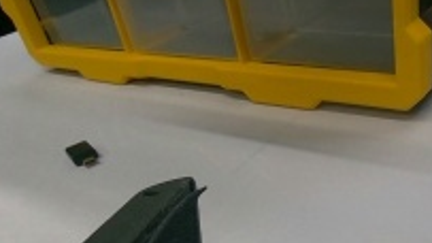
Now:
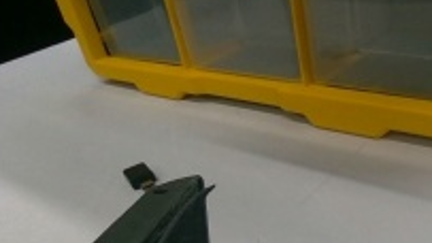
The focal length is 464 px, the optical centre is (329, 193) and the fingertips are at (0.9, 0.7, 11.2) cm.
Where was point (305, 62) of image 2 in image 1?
[240, 41]
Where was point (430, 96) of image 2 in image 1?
[357, 67]
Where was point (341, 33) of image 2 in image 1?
[277, 13]
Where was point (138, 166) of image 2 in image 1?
[80, 145]
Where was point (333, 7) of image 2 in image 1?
out of view
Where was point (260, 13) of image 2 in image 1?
[201, 0]
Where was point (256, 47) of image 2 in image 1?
[197, 31]
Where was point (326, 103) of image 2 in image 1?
[263, 79]
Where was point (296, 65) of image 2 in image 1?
[233, 43]
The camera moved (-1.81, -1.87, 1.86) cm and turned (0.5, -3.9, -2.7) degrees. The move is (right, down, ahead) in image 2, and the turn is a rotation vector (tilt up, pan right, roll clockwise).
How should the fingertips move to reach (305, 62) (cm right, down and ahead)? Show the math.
Same point in image 1: (240, 41)
Lens distortion: small
With the camera's turn undone = (240, 41) rotated by (-0.5, 3.9, 2.7) degrees = (280, 44)
Shift in x = 280 - 305 = -25 px
Pixels from centre = 280 - 329 = -49 px
Depth = (focal length × move right - pixels from centre × move ahead) / shift = (464 × (-1.81) - (-49) × 1.86) / (-25) = (-839.84 - (-91.14)) / (-25) = -748.7 / (-25) = 29.9 cm
Right of the camera = (x - centre x) × depth / focal length = (305 - 329) × 29.9 / 464 = -1.5 cm
Down from the camera = (y - centre y) × depth / focal length = (62 - 193) × 29.9 / 464 = -8.4 cm
From the fingertips = (right, down, depth) - fingertips = (-1.5, -8.4, 29.9) - (0.9, 0.7, 11.2) = (-2.4, -9.1, 18.7) cm
If I closed now, would that point be between the fingertips? no
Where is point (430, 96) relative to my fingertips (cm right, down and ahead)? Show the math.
Same point in image 1: (357, 67)
Lens distortion: small
With the camera's turn undone = (357, 67) rotated by (-0.5, 3.9, 2.7) degrees = (395, 73)
Shift in x = 395 - 430 = -35 px
Pixels from centre = 395 - 329 = 66 px
Depth = (focal length × move right - pixels from centre × move ahead) / shift = (464 × (-1.81) - 66 × 1.86) / (-35) = (-839.84 - 122.76) / (-35) = -962.6 / (-35) = 27.5 cm
Right of the camera = (x - centre x) × depth / focal length = (430 - 329) × 27.5 / 464 = 6.0 cm
Down from the camera = (y - centre y) × depth / focal length = (96 - 193) × 27.5 / 464 = -5.7 cm
From the fingertips = (right, down, depth) - fingertips = (6.0, -5.7, 27.5) - (0.9, 0.7, 11.2) = (5.1, -6.4, 16.3) cm
If I closed now, would that point be between the fingertips? no
